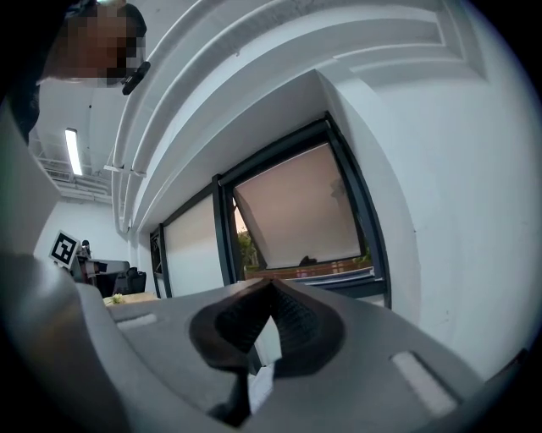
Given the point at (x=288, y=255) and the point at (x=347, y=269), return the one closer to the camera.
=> the point at (x=347, y=269)
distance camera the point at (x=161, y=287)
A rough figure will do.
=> Its depth is about 1837 millimetres.
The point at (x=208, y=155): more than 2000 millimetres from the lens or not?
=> No.
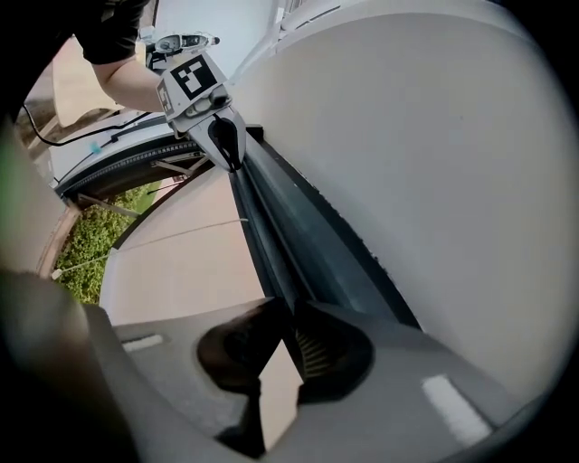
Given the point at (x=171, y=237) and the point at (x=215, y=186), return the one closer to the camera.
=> the point at (x=171, y=237)
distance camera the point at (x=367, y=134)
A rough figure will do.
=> Its depth is about 145 millimetres.
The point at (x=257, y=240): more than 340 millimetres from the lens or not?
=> No.
